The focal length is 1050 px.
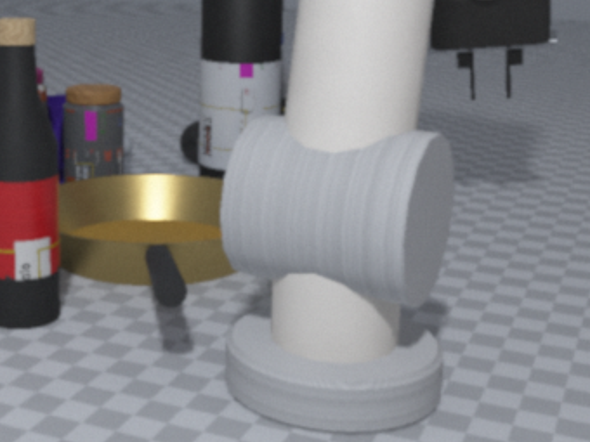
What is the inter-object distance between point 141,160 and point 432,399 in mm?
731

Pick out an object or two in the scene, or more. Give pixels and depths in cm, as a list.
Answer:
- pan (144,221): 105.4 cm
- jar (94,132): 109.5 cm
- bottle (238,44): 108.7 cm

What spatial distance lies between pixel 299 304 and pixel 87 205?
0.43 metres

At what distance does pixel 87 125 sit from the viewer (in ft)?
3.58

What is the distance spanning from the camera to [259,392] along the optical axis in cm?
66.0

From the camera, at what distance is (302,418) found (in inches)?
25.55

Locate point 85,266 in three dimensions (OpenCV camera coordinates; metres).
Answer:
(-0.177, 0.039, 0.879)

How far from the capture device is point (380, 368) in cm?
66.4

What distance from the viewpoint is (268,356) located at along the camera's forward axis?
67.1 cm

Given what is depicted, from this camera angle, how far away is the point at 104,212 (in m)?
1.04

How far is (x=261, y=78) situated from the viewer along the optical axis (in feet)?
3.62

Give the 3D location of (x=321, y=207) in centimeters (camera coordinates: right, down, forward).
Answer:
(1.6, -0.8, 63.0)

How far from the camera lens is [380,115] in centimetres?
64.1

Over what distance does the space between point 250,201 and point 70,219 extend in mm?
413
